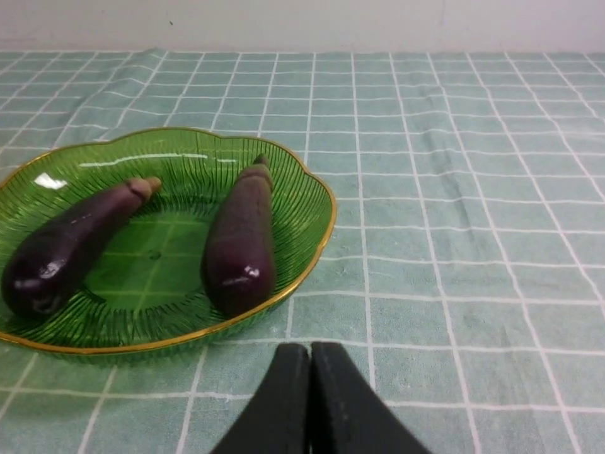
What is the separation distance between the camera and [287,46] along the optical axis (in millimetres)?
764

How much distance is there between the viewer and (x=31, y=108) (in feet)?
2.010

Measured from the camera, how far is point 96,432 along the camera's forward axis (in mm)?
282

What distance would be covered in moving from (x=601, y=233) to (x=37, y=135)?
504mm

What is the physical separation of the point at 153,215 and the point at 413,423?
252 mm

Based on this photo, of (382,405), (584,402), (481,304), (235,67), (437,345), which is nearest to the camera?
(382,405)

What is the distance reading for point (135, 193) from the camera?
42.6 centimetres

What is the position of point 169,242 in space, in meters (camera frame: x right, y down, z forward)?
(-0.096, 0.011, 0.411)

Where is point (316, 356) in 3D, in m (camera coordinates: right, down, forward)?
(0.003, 0.024, 0.107)

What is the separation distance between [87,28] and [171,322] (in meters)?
0.568

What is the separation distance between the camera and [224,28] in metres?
0.754

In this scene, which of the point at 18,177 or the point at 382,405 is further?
the point at 18,177

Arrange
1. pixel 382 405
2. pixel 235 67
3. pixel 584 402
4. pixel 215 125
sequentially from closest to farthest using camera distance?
1. pixel 382 405
2. pixel 584 402
3. pixel 215 125
4. pixel 235 67

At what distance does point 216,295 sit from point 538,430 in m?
0.179

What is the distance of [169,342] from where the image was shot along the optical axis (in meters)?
0.280

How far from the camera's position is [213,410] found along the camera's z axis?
293 millimetres

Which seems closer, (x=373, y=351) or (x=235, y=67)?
(x=373, y=351)

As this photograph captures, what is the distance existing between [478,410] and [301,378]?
8.92 inches

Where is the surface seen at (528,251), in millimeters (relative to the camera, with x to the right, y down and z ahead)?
(157, 17, 401)

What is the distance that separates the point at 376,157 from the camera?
20.49 inches

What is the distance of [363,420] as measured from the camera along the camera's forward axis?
84 millimetres

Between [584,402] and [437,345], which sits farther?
[437,345]

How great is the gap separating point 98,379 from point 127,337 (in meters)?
0.031
